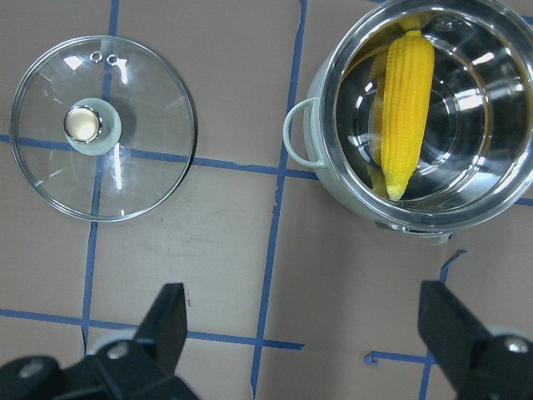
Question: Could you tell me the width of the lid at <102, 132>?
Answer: 239mm

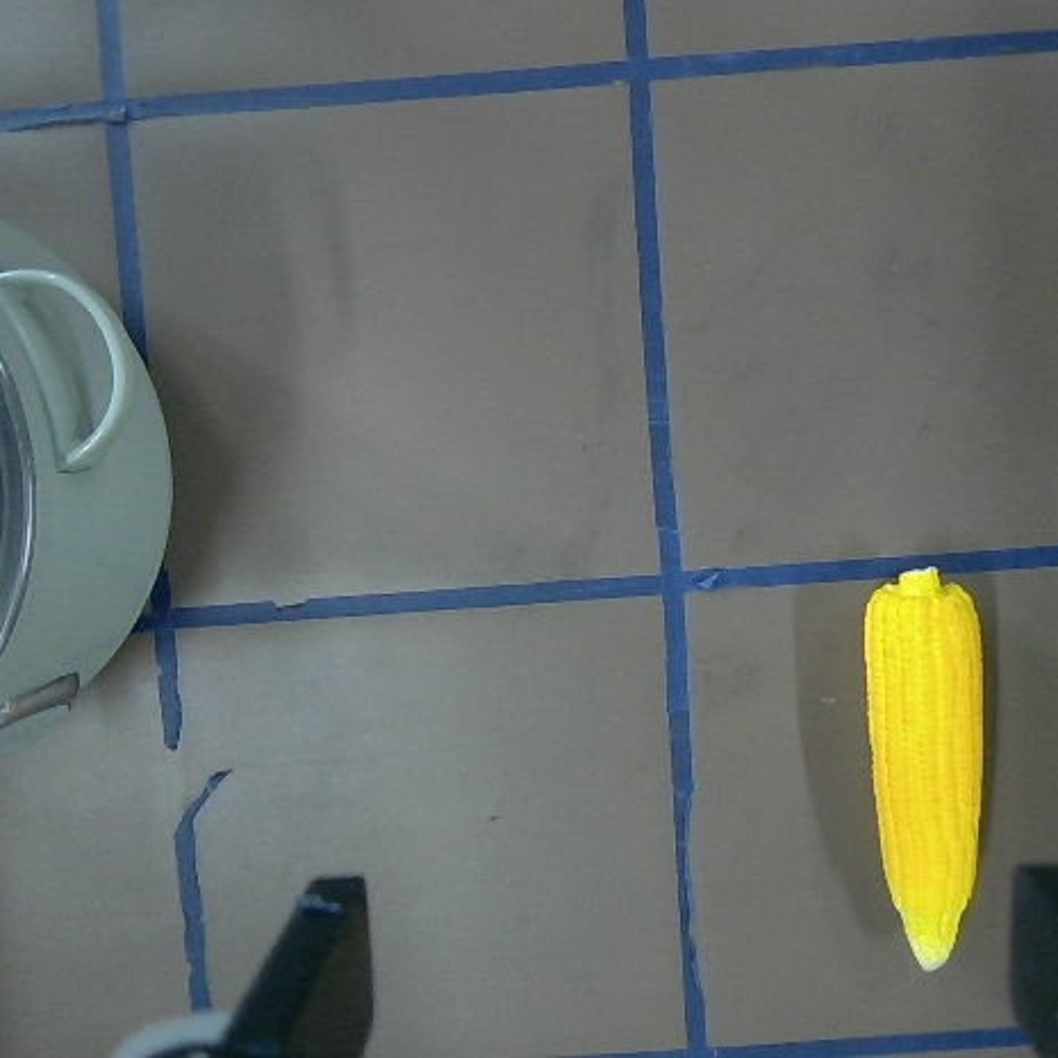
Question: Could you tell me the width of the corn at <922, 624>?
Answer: 46mm

